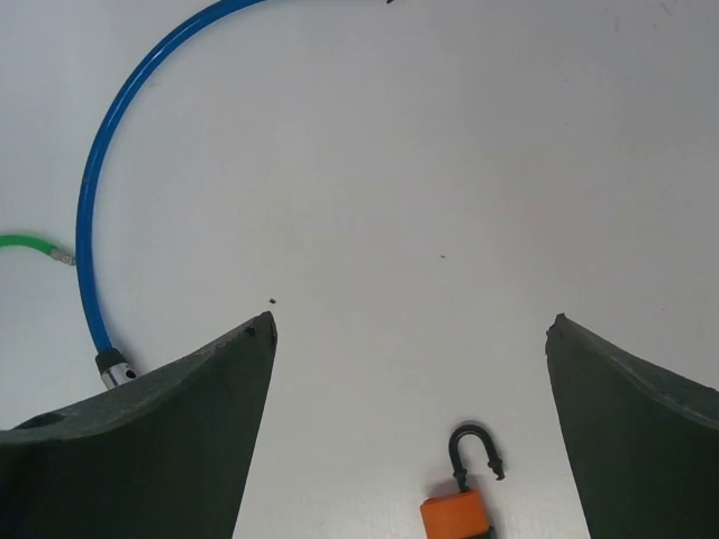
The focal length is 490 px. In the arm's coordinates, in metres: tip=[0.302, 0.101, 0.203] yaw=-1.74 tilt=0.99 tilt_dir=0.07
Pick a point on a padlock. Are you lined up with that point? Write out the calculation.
Padlock: at (455, 519)
Where the gripper would land, going straight down: (507, 310)
Gap right in the image ≈ -0.030 m
Gap up in the image ≈ -0.137 m
Image right, in the arm's axes = (cos(yaw), sin(yaw)) = (cos(-1.74), sin(-1.74)) = (-0.168, -0.986)
Image up, in the arm's axes = (-sin(yaw), cos(yaw)) = (0.986, -0.168)
Move = gap right * image right + gap up * image up = -0.030 * (-0.168, -0.986) + (-0.137) * (0.986, -0.168) = (-0.130, 0.053) m
Goal = tip + move = (0.302, 0.101) + (-0.130, 0.053) = (0.172, 0.154) m
Length of the move = sqrt((-0.130)^2 + 0.053^2) = 0.140 m
Lined up (within 0.02 m)? 0.140 >= 0.02, so no
